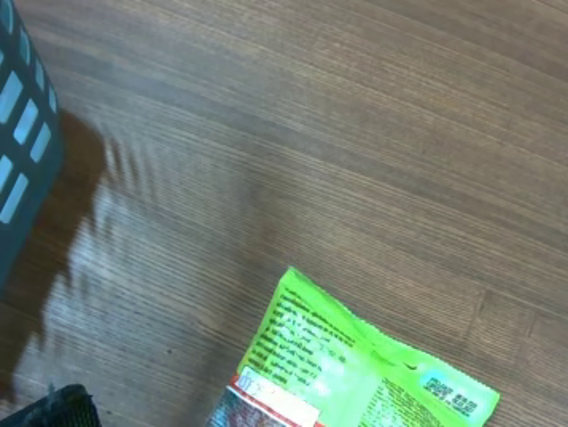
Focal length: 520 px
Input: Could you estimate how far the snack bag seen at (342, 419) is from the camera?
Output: The camera is 26.4 cm from the snack bag seen at (342, 419).
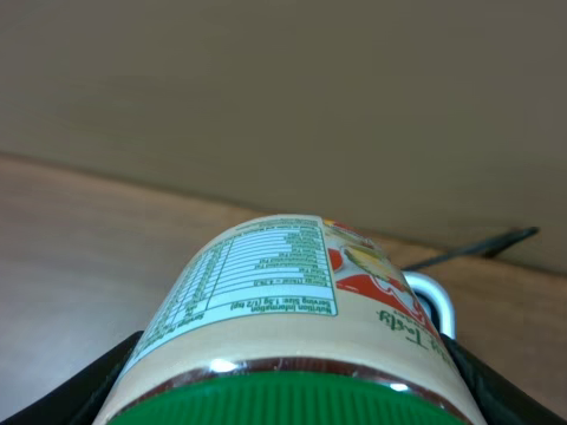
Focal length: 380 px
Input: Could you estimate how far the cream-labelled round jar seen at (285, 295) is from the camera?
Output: The camera is 6.6 cm from the cream-labelled round jar seen at (285, 295).
